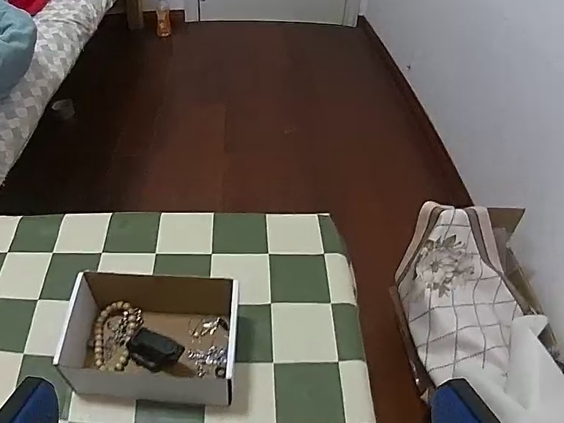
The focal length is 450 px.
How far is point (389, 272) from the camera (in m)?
1.17
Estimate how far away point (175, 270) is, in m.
0.59
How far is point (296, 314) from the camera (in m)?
0.55
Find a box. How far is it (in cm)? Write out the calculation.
Location: (172, 305)
Endpoints: (141, 399), (149, 275)
Size in the image = √((149 − 141)² + (399 − 275)²) = 124 px
Actual size ≈ 13.8 cm
Distance = focal length × actual size / size in the image = 450 × 13.8 / 124 = 50.1 cm
